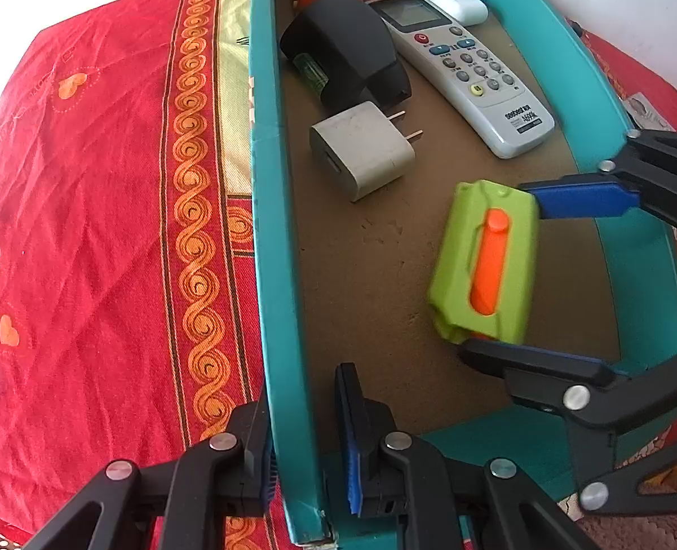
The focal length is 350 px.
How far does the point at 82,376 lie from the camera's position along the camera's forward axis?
0.372 ft

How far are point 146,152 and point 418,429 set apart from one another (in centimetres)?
17.1

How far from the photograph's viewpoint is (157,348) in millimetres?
120

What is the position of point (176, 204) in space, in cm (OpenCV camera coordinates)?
(-6.9, -3.0, 13.4)

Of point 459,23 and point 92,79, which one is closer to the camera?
point 92,79

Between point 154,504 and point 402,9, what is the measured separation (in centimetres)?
24.5

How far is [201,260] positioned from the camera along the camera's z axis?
130 millimetres

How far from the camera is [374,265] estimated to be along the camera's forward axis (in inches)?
5.34

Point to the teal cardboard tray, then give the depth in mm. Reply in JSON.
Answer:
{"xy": [266, 222], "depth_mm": 84}

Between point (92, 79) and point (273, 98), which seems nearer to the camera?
point (273, 98)

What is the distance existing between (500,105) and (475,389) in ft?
0.442

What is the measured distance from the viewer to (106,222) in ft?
0.424

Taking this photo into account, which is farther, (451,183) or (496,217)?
(451,183)

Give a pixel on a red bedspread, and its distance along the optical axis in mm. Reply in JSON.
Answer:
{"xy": [88, 222], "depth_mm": 128}

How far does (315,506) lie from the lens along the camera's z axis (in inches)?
2.74

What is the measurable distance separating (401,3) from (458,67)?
0.063 meters

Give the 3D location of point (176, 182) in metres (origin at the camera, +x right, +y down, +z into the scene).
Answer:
(-0.070, -0.041, 0.136)

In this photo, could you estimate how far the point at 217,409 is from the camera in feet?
0.387

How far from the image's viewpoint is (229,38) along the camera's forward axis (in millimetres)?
159
